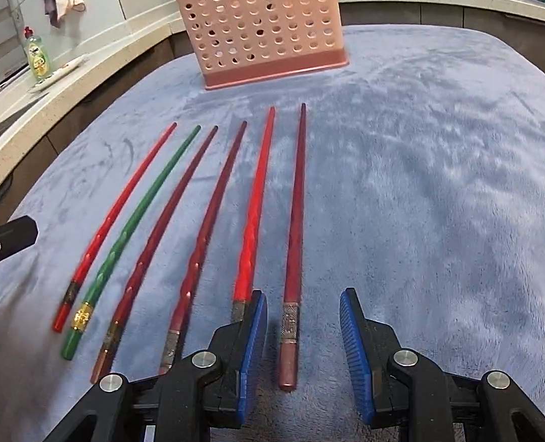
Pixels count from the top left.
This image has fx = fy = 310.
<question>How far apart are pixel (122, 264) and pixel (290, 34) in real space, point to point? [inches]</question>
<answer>Straight line: 11.5in.</answer>
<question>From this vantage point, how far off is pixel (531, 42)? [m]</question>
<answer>I'd estimate 0.533m.</answer>
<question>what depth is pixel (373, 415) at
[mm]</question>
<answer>It's roughly 62mm from the lens.</answer>
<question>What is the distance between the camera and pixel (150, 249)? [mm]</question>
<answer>I'd estimate 192mm.</answer>
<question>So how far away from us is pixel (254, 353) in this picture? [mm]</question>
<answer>I'd say 88mm.</answer>
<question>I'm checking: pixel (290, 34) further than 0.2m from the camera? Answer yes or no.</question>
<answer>yes</answer>
